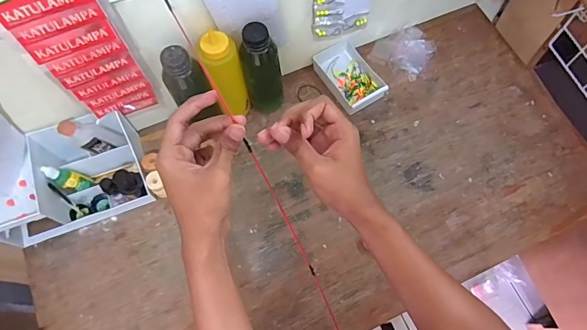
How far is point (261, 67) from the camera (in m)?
0.661
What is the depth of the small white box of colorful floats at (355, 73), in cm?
78.3
